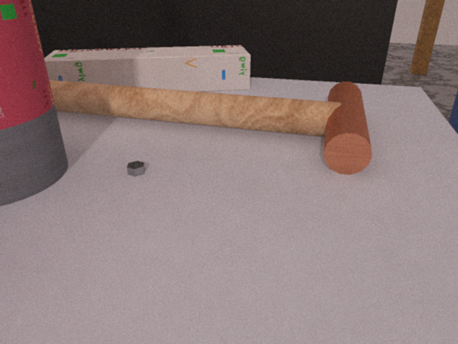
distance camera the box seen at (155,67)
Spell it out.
Thirty-five centimetres.
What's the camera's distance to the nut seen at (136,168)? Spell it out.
Twenty-two centimetres.
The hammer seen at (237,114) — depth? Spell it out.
Twenty-seven centimetres.
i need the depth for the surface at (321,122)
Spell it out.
Twenty-six centimetres.
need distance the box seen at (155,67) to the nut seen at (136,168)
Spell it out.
Sixteen centimetres.
